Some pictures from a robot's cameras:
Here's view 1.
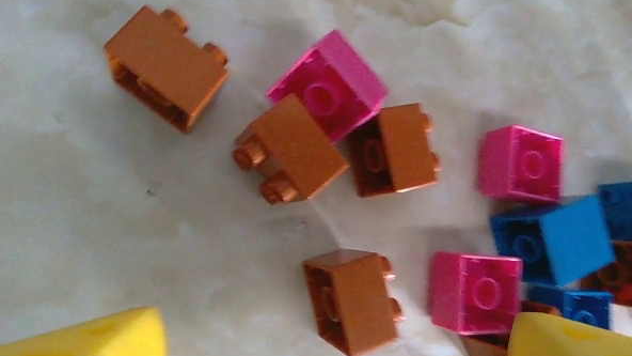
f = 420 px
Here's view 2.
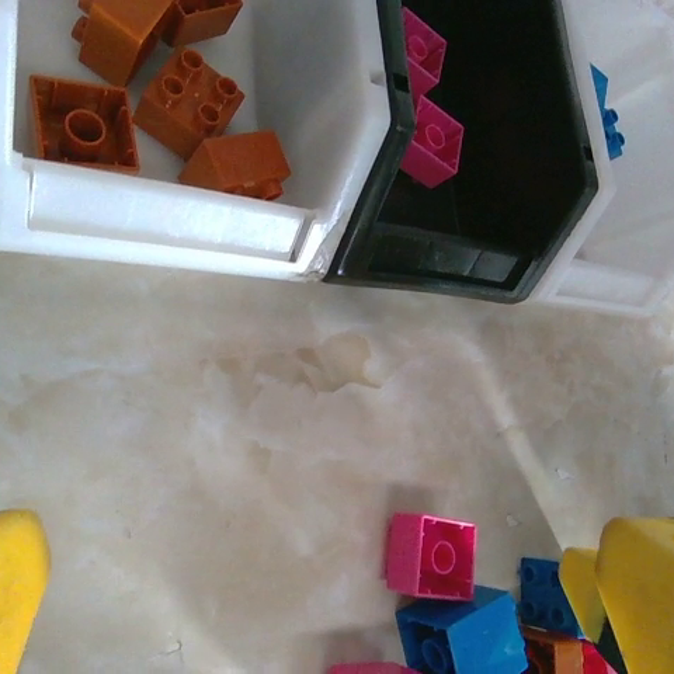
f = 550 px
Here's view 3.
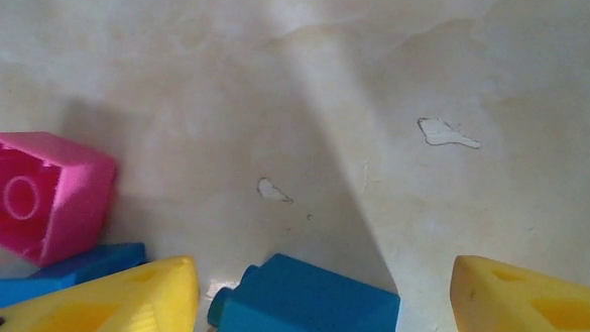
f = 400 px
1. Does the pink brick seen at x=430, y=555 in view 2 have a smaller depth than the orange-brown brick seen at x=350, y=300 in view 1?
No
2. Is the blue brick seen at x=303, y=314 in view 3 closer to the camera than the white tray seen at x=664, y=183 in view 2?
Yes
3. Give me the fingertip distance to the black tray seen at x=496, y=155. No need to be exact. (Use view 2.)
10 inches
